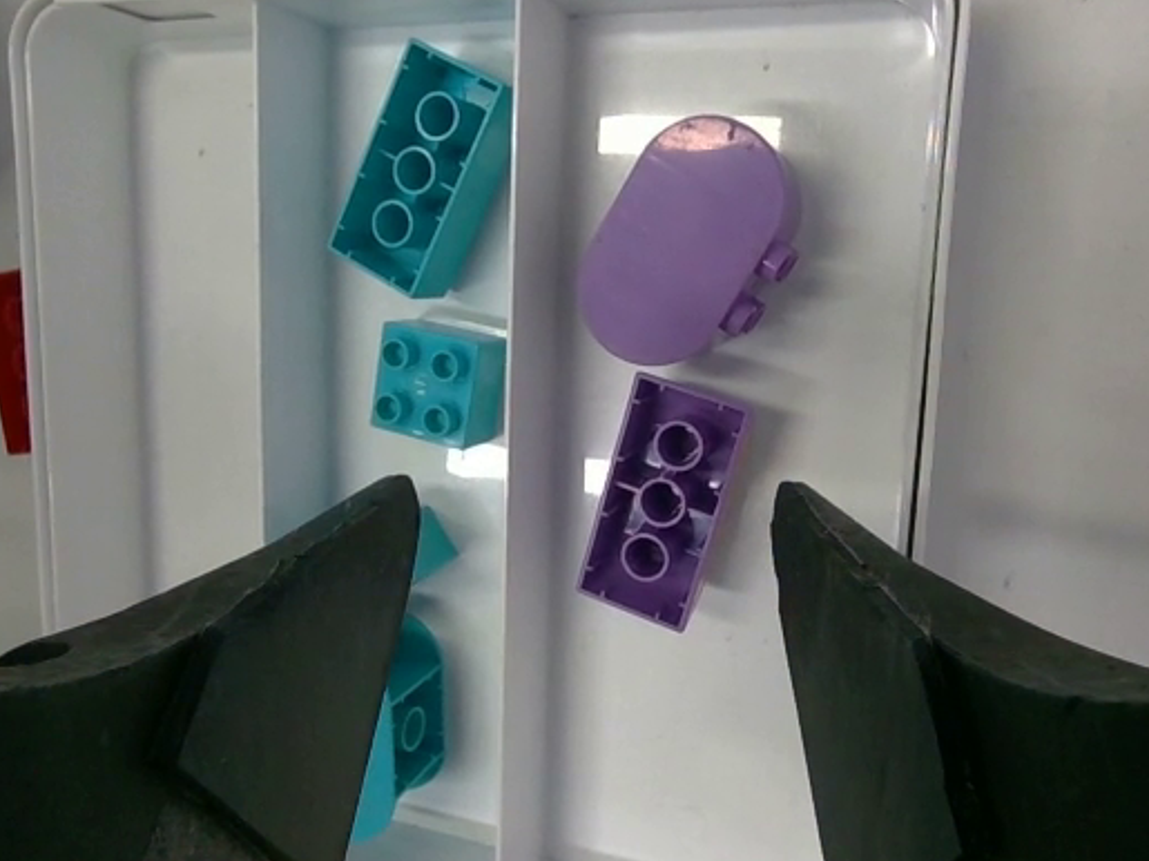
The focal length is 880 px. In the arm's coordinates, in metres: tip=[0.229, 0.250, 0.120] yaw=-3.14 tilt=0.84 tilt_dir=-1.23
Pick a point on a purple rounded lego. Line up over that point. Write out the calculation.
Purple rounded lego: at (686, 248)
Where the gripper would land: (717, 435)
Gap right in the image ≈ -0.004 m
Gap up in the image ≈ 0.047 m
Image right, in the arm's axes = (cos(yaw), sin(yaw)) = (cos(-3.14), sin(-3.14)) = (-1.000, -0.002)
Image up, in the arm's axes = (-sin(yaw), cos(yaw)) = (0.002, -1.000)
Move = gap right * image right + gap up * image up = -0.004 * (-1.000, -0.002) + 0.047 * (0.002, -1.000) = (0.004, -0.047) m
Target = tip + move = (0.229, 0.250) + (0.004, -0.047) = (0.233, 0.203) m
Distance to move = sqrt(0.004^2 + (-0.047)^2) = 0.047 m
Lined up before the move (within 0.02 m)? 0.047 >= 0.02, so no
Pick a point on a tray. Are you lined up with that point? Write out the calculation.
Tray: at (621, 788)
Where the gripper would land: (717, 435)
Gap right in the image ≈ -0.034 m
Gap up in the image ≈ -0.116 m
Image right, in the arm's axes = (cos(yaw), sin(yaw)) = (cos(-3.14), sin(-3.14)) = (-1.000, -0.002)
Image up, in the arm's axes = (-sin(yaw), cos(yaw)) = (0.002, -1.000)
Move = gap right * image right + gap up * image up = -0.034 * (-1.000, -0.002) + (-0.116) * (0.002, -1.000) = (0.034, 0.116) m
Target = tip + move = (0.229, 0.250) + (0.034, 0.116) = (0.263, 0.366) m
Distance to move = sqrt(0.034^2 + 0.116^2) = 0.121 m
Lined up (within 0.02 m)? 0.121 >= 0.02, so no
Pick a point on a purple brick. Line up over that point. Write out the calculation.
Purple brick: at (681, 433)
Where the gripper would land: (717, 435)
Gap right in the image ≈ -0.010 m
Gap up in the image ≈ -0.001 m
Image right, in the arm's axes = (cos(yaw), sin(yaw)) = (cos(-3.14), sin(-3.14)) = (-1.000, -0.002)
Image up, in the arm's axes = (-sin(yaw), cos(yaw)) = (0.002, -1.000)
Move = gap right * image right + gap up * image up = -0.010 * (-1.000, -0.002) + (-0.001) * (0.002, -1.000) = (0.010, 0.001) m
Target = tip + move = (0.229, 0.250) + (0.010, 0.001) = (0.239, 0.251) m
Distance to move = sqrt(0.010^2 + 0.001^2) = 0.010 m
Lined up before the move (within 0.02 m)? 0.010 < 0.02, so yes
